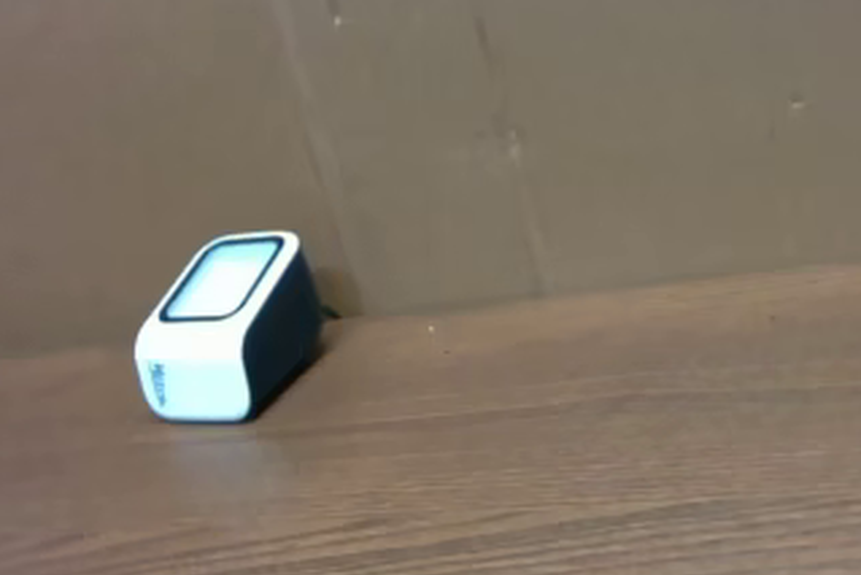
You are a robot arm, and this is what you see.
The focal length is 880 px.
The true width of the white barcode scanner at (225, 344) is 14.1 cm.
